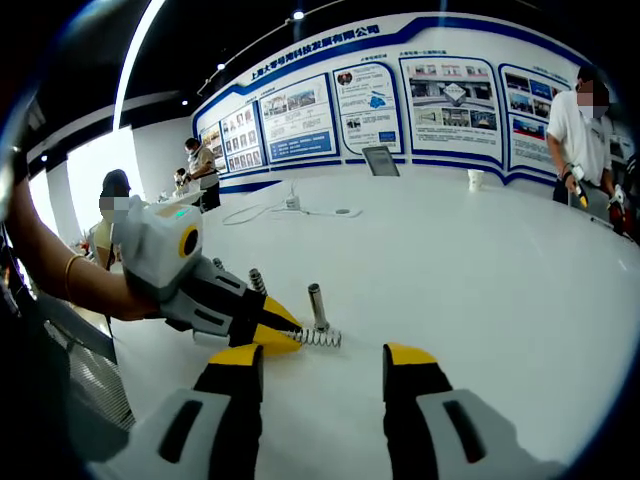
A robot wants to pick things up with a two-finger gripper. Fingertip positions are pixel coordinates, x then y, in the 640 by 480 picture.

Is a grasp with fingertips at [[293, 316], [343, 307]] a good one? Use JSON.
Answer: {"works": true}

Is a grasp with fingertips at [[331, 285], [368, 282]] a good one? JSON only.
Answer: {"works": false, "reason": "misses"}

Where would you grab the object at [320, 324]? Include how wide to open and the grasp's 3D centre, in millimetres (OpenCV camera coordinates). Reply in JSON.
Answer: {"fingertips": [[293, 311], [344, 309]], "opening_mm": 52, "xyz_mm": [-5, 64, 206]}

